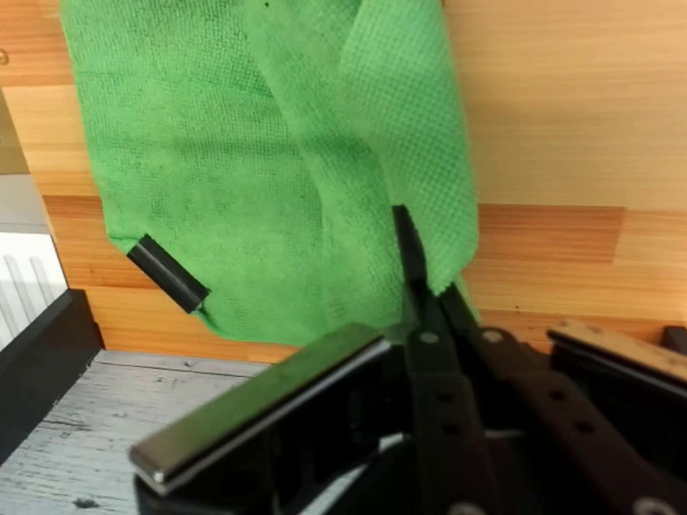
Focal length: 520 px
Is the point at x=632, y=109 in excess of 6 in from the lens? yes
Relative to the camera, is the point at x=637, y=327 nearer than the point at x=239, y=422? no
The point at x=124, y=242 or the point at x=683, y=84: which one is nearer the camera? Reply in plain English. Looking at the point at x=124, y=242 and the point at x=683, y=84, the camera sits closer to the point at x=683, y=84.
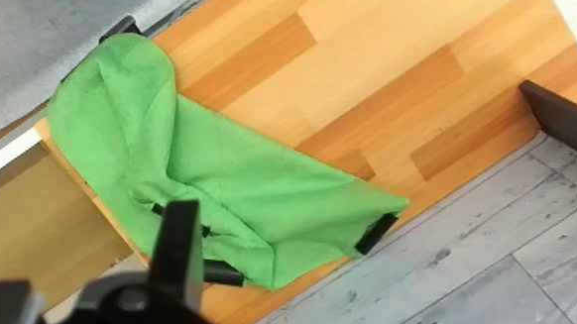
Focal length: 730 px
Is the point at x=260, y=135 in excess of 50 in from the lens? no
Relative to the camera, is the point at x=51, y=222 nearer than the point at x=360, y=158? no
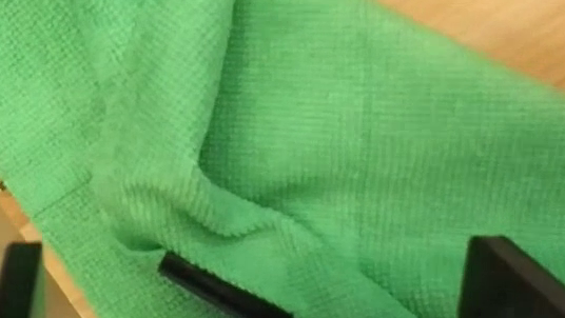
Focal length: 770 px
Is the point at x=480, y=173 in excess of 10 in from the lens? no
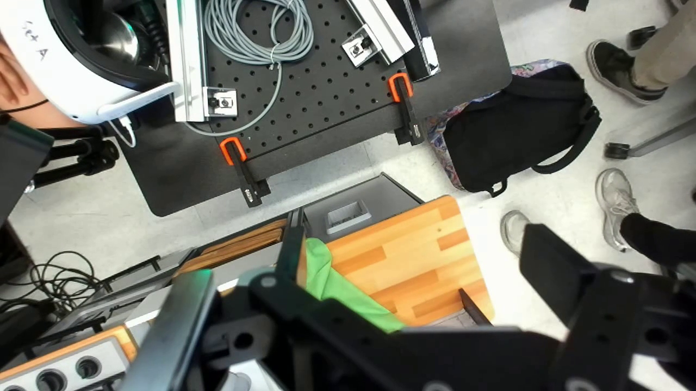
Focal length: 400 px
Is the point at x=602, y=52 in excess of 100 in from the lens? no
